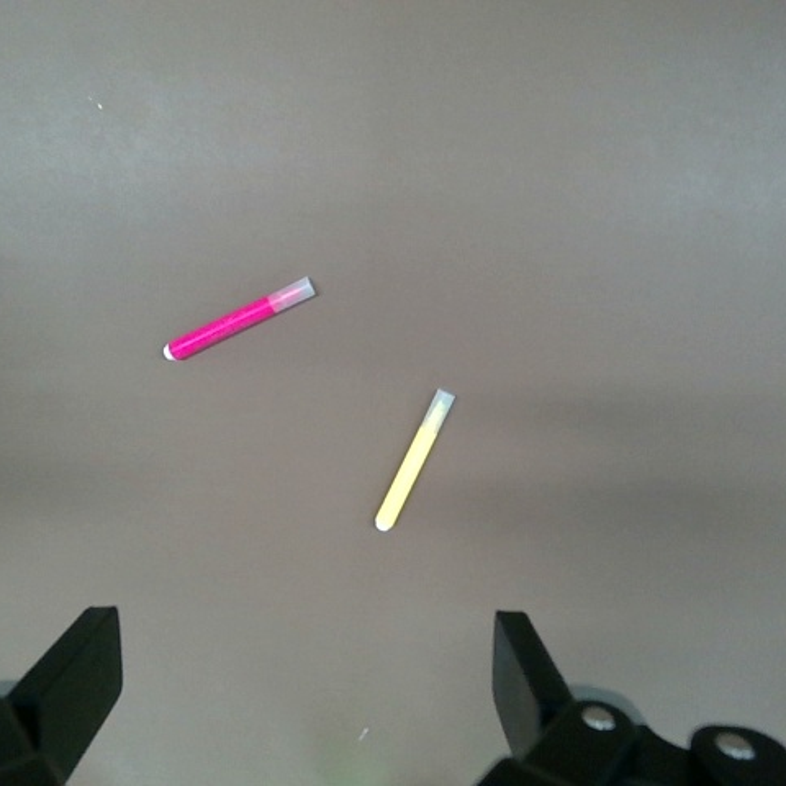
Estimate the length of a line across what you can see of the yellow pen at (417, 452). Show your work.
True size ≈ 13.4 cm
Edges: (380, 530), (447, 391)
Size in pixels = √((447 - 380)² + (530 - 391)²) = 154 px
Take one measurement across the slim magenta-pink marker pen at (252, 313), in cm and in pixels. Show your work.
True size ≈ 13.2 cm
Edges: (164, 356), (310, 285)
Size in pixels = √((310 - 164)² + (356 - 285)²) = 162 px
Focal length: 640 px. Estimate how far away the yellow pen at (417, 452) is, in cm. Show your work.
Distance = focal length × true size / size in pixels = 640 × 13.4 / 154 = 55.7 cm
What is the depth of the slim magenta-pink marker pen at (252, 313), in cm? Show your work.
Distance = focal length × true size / size in pixels = 640 × 13.2 / 162 = 52.1 cm
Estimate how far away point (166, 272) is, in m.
0.512
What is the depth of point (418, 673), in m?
0.592
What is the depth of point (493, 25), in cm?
46.4
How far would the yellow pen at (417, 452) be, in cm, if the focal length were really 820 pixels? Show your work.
Distance = focal length × true size / size in pixels = 820 × 13.4 / 154 = 71.4 cm
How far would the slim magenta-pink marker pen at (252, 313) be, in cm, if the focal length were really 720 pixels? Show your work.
Distance = focal length × true size / size in pixels = 720 × 13.2 / 162 = 58.7 cm
